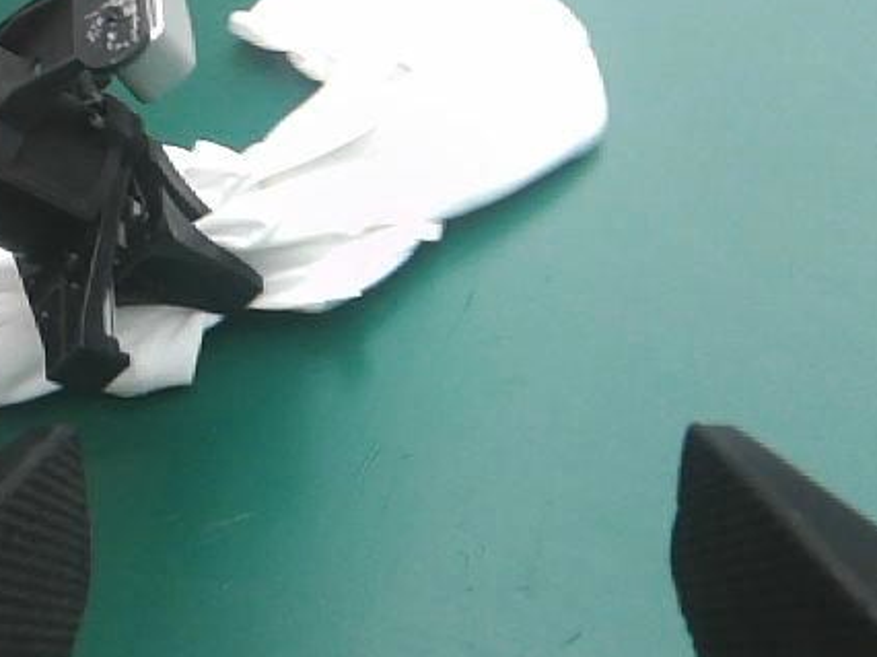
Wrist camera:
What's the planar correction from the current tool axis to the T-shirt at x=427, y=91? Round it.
The sideways and vertical offset from the gripper's axis to the T-shirt at x=427, y=91 is 3 centimeters right and 4 centimeters down.
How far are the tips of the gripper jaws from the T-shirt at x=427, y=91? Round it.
The straight-line distance between the gripper tips and the T-shirt at x=427, y=91 is 41 centimeters.
